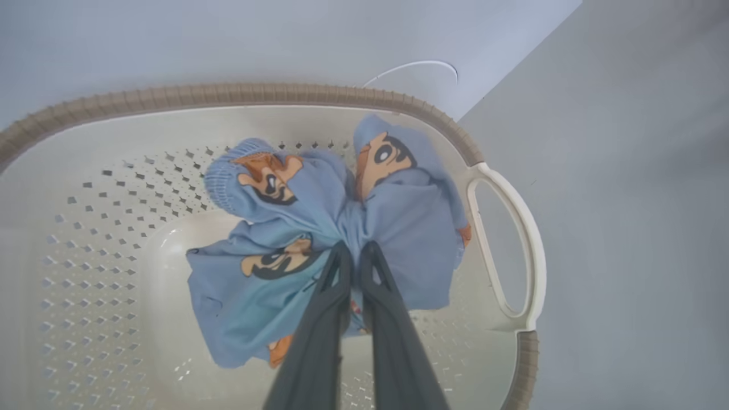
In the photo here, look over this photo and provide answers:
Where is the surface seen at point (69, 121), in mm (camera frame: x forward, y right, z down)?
(135, -149, -39)

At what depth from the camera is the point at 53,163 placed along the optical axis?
0.451 feet

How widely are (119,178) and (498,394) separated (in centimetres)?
26.9

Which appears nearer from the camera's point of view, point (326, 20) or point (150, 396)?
point (326, 20)

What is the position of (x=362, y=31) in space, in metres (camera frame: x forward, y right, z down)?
(0.151, -0.001, -0.091)

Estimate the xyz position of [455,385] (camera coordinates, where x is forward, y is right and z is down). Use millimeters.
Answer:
(192, 63, 129)

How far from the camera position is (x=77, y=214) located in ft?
0.544

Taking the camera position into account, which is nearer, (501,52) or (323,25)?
(323,25)

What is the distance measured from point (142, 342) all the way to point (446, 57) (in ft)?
1.091

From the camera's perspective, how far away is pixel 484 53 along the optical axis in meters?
0.214

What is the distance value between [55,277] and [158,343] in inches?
4.12

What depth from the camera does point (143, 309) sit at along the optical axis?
9.31 inches

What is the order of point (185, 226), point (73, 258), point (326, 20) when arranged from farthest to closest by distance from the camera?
point (185, 226), point (73, 258), point (326, 20)

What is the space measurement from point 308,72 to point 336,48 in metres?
0.024

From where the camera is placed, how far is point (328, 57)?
163mm

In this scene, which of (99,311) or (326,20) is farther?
(99,311)

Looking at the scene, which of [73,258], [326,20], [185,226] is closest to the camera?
[326,20]

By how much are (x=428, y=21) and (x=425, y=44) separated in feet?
0.065

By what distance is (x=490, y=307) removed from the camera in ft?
0.604

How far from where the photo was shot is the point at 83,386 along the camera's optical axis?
0.561 ft

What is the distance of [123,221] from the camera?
0.651 ft

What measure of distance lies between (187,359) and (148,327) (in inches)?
1.72

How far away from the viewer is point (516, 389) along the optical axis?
6.43 inches
